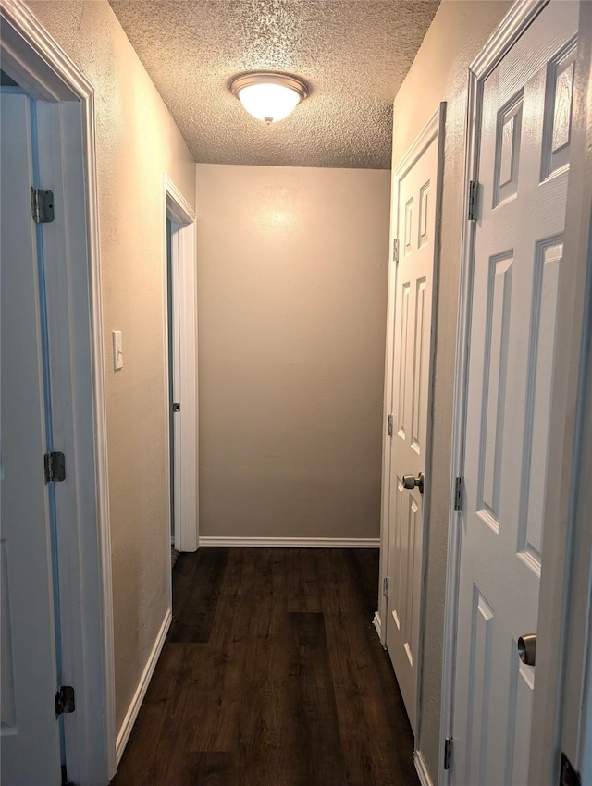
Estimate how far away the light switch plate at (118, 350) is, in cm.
176.1
